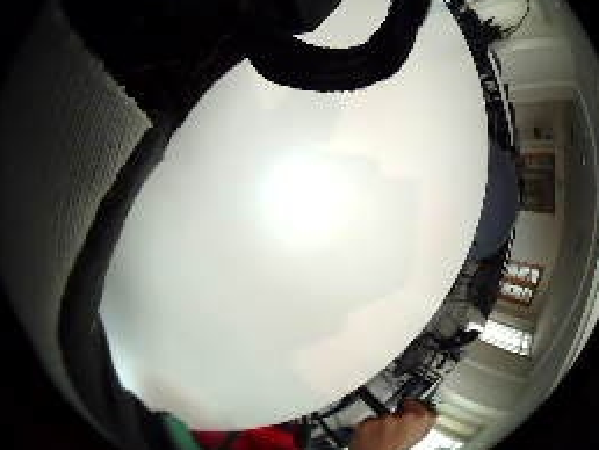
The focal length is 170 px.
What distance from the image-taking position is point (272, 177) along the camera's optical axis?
68 millimetres

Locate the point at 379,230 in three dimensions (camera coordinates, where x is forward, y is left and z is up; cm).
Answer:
(8.3, -4.0, -0.3)

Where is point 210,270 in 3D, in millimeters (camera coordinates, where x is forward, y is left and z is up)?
(64, 35, -18)

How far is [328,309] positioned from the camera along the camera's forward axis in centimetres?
8.1

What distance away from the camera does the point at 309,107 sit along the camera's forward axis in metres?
0.067

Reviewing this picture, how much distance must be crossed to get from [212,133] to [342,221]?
2.70 inches

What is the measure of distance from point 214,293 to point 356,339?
8.7cm

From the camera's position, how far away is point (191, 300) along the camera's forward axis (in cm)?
6.3

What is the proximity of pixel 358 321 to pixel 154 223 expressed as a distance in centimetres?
11.4

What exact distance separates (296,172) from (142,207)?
7.0 centimetres

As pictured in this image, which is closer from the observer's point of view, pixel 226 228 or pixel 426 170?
pixel 226 228

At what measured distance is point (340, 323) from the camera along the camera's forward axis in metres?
0.084

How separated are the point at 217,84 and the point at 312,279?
10.3 centimetres

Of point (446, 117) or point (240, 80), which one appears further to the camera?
point (446, 117)

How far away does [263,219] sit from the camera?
0.068 meters

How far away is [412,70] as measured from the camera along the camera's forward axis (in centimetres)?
7.5

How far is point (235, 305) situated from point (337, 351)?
0.067 meters

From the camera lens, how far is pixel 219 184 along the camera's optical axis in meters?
0.063

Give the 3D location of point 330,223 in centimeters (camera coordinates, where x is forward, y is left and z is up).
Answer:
(7.7, -1.4, 0.0)

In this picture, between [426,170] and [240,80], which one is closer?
[240,80]

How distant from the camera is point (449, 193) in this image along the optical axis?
102 mm
